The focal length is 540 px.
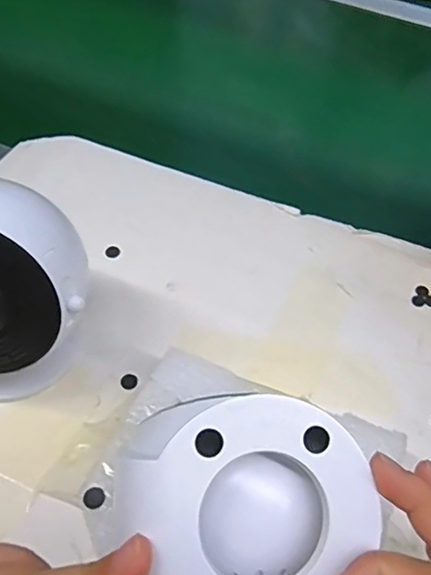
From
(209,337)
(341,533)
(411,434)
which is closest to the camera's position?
(341,533)

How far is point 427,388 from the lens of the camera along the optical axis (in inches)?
13.83

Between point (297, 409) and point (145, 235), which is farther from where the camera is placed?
point (145, 235)

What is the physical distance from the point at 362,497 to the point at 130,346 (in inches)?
7.97

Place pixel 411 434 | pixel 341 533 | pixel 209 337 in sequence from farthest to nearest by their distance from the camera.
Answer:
pixel 209 337 > pixel 411 434 > pixel 341 533

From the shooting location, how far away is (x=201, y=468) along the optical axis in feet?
0.633

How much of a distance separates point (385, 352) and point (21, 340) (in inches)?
9.17

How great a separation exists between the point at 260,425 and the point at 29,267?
15.6 cm

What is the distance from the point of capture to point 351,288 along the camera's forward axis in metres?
0.398

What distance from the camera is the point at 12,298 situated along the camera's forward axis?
295mm

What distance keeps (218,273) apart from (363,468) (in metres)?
0.225

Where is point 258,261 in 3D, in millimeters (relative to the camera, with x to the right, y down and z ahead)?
(33, -20, 411)

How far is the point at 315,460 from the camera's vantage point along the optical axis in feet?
0.653

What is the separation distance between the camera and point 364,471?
200 mm

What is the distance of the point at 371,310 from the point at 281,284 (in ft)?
0.223

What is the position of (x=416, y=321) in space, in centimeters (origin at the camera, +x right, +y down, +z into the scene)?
(14.5, 2.5, 38.2)

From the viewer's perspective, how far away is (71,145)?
46.5cm

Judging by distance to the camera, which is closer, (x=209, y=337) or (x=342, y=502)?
(x=342, y=502)

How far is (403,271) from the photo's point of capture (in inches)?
15.96

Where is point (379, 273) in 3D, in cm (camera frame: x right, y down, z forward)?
(12.5, -1.0, 40.5)

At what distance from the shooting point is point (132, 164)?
0.460m

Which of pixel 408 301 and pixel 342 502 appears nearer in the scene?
pixel 342 502

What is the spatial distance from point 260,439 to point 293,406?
0.056ft
